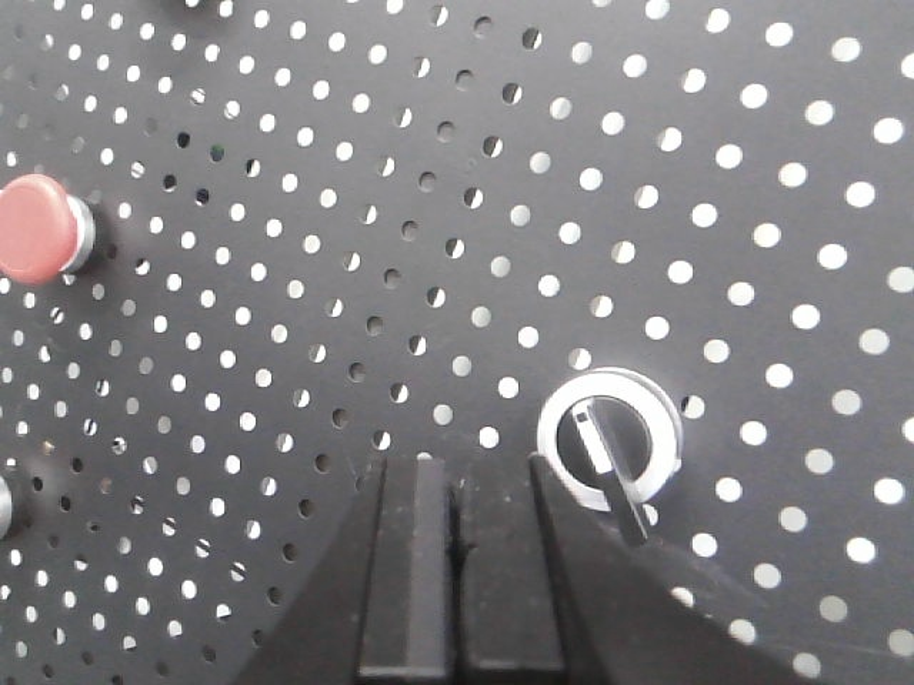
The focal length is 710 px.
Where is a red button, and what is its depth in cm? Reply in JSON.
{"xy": [39, 229], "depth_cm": 26.3}
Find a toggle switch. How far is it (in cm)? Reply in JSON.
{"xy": [610, 441], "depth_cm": 19.5}
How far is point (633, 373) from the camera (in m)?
0.204
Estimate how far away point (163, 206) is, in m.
0.266
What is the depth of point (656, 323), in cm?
20.2
